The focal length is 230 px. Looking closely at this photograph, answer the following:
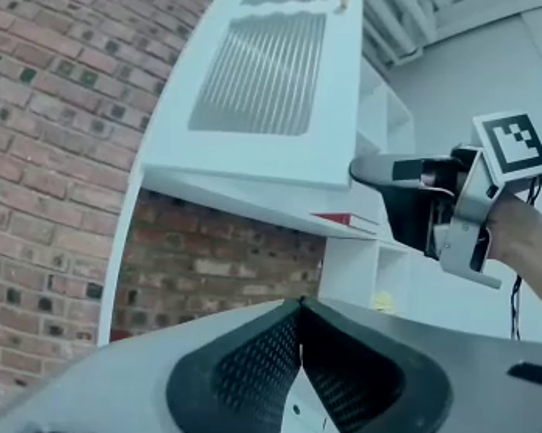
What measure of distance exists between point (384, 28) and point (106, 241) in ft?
5.590

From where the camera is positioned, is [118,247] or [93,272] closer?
[118,247]

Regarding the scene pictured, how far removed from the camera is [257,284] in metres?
0.808

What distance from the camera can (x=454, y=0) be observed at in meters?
0.911

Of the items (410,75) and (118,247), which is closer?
(118,247)

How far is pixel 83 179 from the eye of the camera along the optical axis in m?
0.505

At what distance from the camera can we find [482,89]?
90.5cm

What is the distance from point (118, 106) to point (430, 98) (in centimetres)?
161.5

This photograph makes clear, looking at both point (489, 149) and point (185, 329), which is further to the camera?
point (489, 149)

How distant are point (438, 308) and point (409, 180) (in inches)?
44.53

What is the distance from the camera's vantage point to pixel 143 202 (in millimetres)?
593

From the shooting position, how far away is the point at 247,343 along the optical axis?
74mm

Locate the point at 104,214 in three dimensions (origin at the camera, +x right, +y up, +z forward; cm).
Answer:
(-42.5, -0.6, 54.2)

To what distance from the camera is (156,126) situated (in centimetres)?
32.4

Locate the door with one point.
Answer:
(267, 64)

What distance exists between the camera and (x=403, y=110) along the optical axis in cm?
91.1

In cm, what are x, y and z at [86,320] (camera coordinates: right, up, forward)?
(-47.3, -27.9, 51.2)

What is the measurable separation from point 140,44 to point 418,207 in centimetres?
81.3
